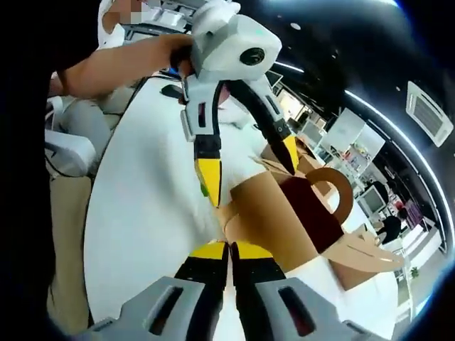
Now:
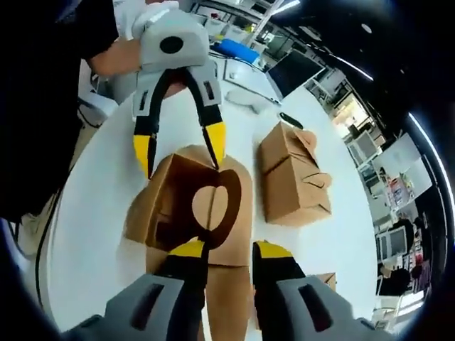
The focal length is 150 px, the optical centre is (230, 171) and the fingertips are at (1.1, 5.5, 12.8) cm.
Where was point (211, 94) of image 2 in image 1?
[276, 109]
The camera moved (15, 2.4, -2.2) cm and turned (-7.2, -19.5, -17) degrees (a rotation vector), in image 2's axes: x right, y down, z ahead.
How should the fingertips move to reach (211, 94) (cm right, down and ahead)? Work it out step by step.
In image 1: (276, 109)
Lens distortion: small
With the camera's turn undone = (276, 109) rotated by (7.2, 19.5, 17) degrees = (373, 99)
Shift in x = 373 - 211 = 162 px
Pixels from centre = 373 - 230 = 143 px
Depth = (focal length * move right - pixels from centre * move ahead) / shift = (150 * 15 - 143 * (-2.2)) / 162 = (2250 - (-314.6)) / 162 = 2564.6 / 162 = 15.8 cm
Right of the camera ~ -2.3 cm
Down from the camera ~ -9.0 cm
Offset = (right, down, depth) - fingertips = (-2.3, -9.0, 15.8) - (1.1, 5.5, 12.8) = (-3.4, -14.5, 3.0) cm
Would the fingertips close on that exact spot? no
